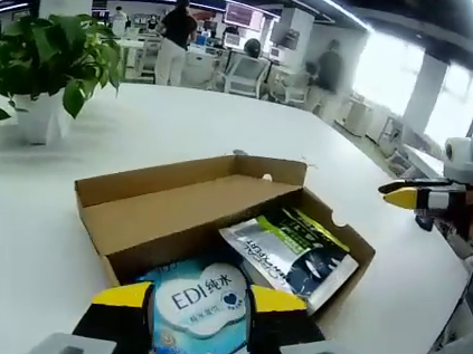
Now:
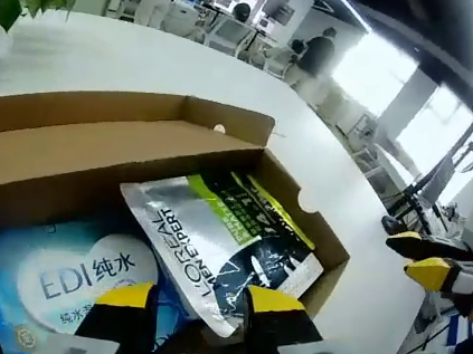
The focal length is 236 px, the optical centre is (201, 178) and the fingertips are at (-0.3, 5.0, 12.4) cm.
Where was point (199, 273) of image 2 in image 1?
[277, 273]
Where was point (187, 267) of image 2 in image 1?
[269, 271]
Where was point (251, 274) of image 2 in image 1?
[307, 271]
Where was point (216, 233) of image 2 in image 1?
[282, 250]
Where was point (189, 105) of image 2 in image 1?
[240, 162]
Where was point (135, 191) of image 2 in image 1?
[228, 232]
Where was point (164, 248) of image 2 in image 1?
[256, 262]
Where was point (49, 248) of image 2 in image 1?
[174, 278]
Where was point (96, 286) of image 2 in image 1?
[210, 296]
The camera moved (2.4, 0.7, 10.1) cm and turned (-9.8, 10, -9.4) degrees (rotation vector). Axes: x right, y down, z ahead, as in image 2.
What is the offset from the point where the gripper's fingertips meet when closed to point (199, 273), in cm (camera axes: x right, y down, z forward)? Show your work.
Same point in image 1: (277, 273)
Lens distortion: too large to triangulate
Depth ~ 13.4 cm
Right of the camera ~ -0.1 cm
Down from the camera ~ 5.7 cm
Offset = (right, down, depth) - fingertips = (-0.1, 5.7, 13.4) - (-0.3, 5.0, 12.4) = (0.2, 0.7, 1.0) cm
Between the fingers? maybe
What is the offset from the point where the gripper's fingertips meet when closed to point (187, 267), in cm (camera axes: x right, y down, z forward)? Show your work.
Same point in image 1: (269, 271)
Lens distortion: too large to triangulate
Depth ~ 13.4 cm
Right of the camera ~ -0.8 cm
Down from the camera ~ 5.3 cm
Offset = (right, down, depth) - fingertips = (-0.8, 5.3, 13.4) - (-0.3, 5.0, 12.4) = (-0.5, 0.3, 1.0) cm
Between the fingers? maybe
